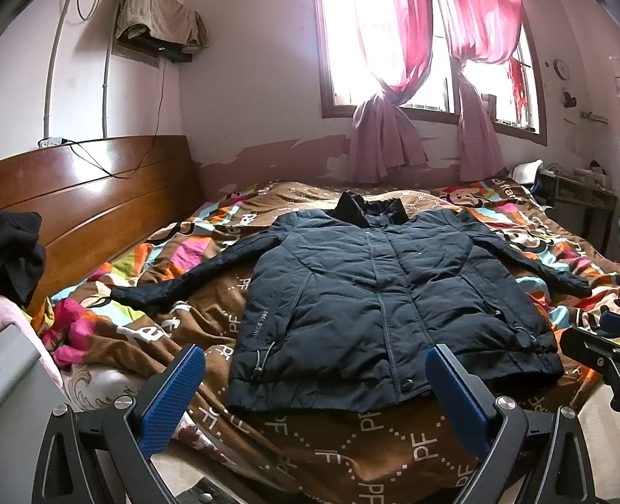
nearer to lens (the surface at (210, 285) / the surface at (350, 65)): surface at (210, 285)
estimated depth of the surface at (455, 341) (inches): 10.4
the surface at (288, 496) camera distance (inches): 7.7
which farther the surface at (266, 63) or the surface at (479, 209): surface at (266, 63)
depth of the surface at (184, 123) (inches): 57.2
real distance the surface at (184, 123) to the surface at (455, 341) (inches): 72.4
